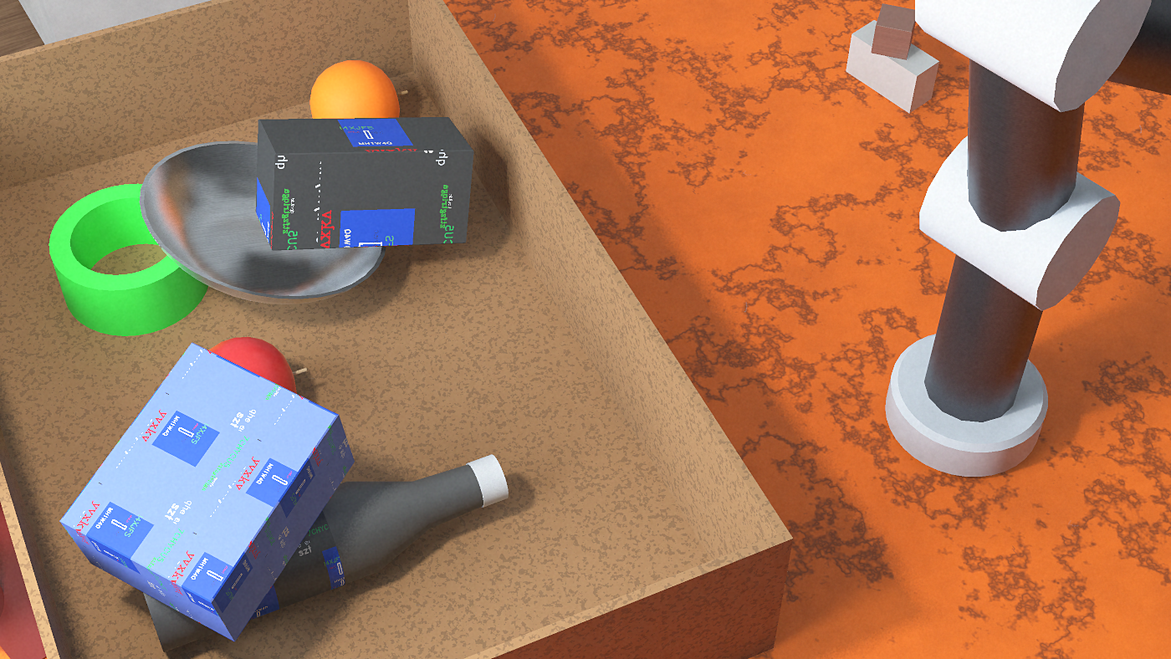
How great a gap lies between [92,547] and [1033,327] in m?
0.583

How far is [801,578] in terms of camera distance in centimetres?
110.1

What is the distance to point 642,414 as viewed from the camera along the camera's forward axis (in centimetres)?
114.0

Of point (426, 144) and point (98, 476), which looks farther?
point (426, 144)

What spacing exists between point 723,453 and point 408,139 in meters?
0.338

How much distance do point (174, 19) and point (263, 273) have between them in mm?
216

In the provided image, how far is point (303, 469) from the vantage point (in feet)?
3.230

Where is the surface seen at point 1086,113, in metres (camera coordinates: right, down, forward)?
(0.404, -0.174, 1.393)

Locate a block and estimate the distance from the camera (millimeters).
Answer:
(892, 72), 1381 millimeters

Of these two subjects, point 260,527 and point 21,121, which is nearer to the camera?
point 260,527

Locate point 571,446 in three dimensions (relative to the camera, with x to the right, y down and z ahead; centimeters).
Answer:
(-0.9, 7.9, 116.4)

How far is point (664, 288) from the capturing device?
1264 mm

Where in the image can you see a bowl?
[230, 233]

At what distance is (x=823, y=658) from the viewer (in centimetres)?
106.3

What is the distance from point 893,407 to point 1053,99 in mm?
356

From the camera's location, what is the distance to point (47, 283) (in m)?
1.256

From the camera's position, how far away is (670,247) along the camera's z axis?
129.0 centimetres

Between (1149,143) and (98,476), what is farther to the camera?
(1149,143)

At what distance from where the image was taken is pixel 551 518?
3.693ft
